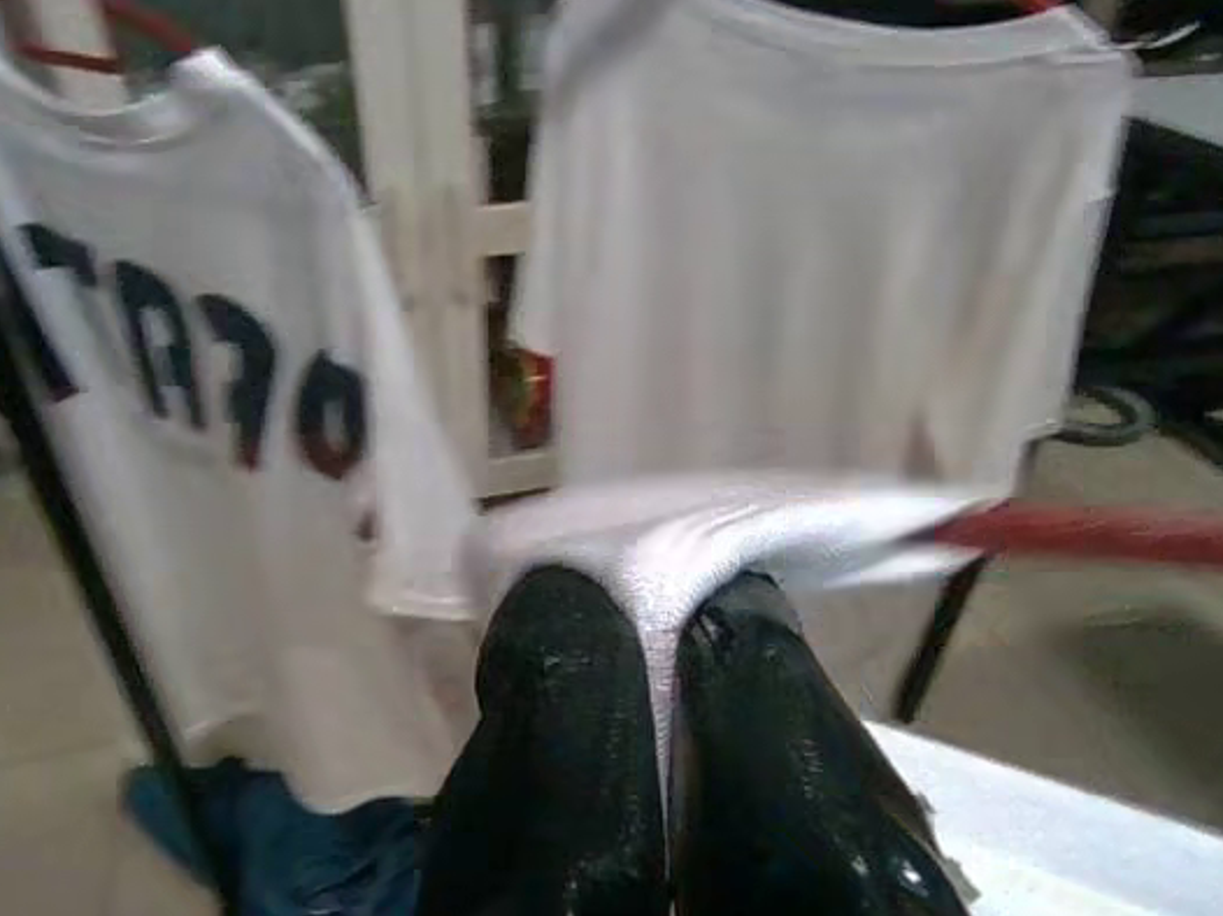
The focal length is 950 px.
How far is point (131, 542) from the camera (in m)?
0.66
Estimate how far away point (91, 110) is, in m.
0.46
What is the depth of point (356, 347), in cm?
47.1
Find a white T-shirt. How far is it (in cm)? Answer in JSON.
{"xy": [819, 226], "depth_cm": 61.6}
